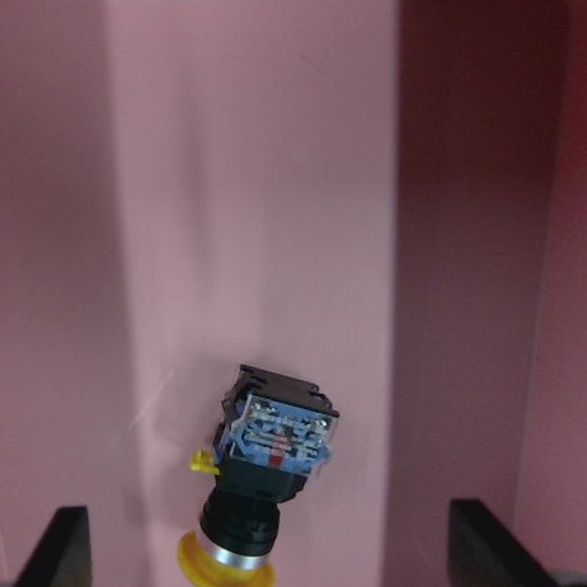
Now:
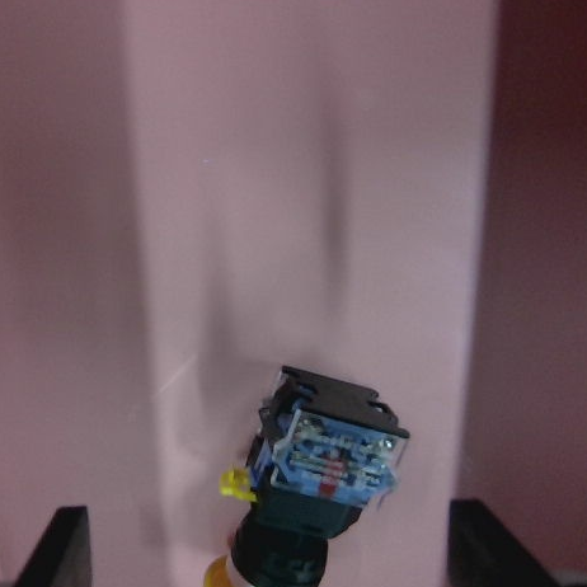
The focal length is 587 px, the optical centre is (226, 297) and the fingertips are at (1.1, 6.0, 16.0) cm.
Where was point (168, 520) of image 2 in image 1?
[147, 499]
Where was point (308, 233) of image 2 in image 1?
[257, 255]
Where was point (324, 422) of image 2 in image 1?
[271, 404]
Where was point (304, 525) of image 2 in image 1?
[257, 491]
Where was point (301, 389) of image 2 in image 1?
[254, 381]
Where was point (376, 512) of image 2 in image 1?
[316, 481]
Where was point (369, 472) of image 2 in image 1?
[308, 445]
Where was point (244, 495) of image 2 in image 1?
[209, 470]
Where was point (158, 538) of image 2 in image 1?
[138, 515]
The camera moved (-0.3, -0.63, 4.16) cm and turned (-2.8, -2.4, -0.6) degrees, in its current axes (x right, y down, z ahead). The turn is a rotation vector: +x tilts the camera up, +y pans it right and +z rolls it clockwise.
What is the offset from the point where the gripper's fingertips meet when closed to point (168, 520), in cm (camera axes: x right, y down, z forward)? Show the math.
In image 1: (147, 499)
Lens distortion: small
Corrected for the turn = (147, 499) rotated by (2.8, 2.4, 0.6) degrees = (171, 466)
Disparity in y = 466 − 520 = -54 px
Pixels from centre = 466 − 297 = 169 px
Depth = (focal length × move down − pixels from centre × move ahead) / disparity = (587 × (-0.63) − 169 × 4.16) / (-54) = (-369.81 − 703.04) / (-54) = -1072.85 / (-54) = 19.9 cm
Right of the camera = (x − centre x) × depth / focal length = (168 − 226) × 19.9 / 587 = -2.0 cm
Down from the camera = (y − centre y) × depth / focal length = (520 − 297) × 19.9 / 587 = 7.6 cm
From the fingertips = (right, down, depth) − fingertips = (-2.0, 7.6, 19.9) − (1.1, 6.0, 16.0) = (-3.1, 1.6, 3.9) cm
Between the fingers? no
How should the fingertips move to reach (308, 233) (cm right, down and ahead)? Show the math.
In image 1: (257, 255)
Lens distortion: small
Corrected for the turn = (257, 255) rotated by (2.8, 2.4, 0.6) degrees = (283, 226)
Disparity in x = 283 − 308 = -25 px
Pixels from centre = 283 − 226 = 57 px
Depth = (focal length × move right − pixels from centre × move ahead) / disparity = (587 × (-0.3) − 57 × 4.16) / (-25) = (-176.1 − 237.12) / (-25) = -413.22 / (-25) = 16.5 cm
Right of the camera = (x − centre x) × depth / focal length = (308 − 226) × 16.5 / 587 = 2.3 cm
Down from the camera = (y − centre y) × depth / focal length = (233 − 297) × 16.5 / 587 = -1.8 cm
From the fingertips = (right, down, depth) − fingertips = (2.3, -1.8, 16.5) − (1.1, 6.0, 16.0) = (1.2, -7.8, 0.5) cm
Between the fingers? no
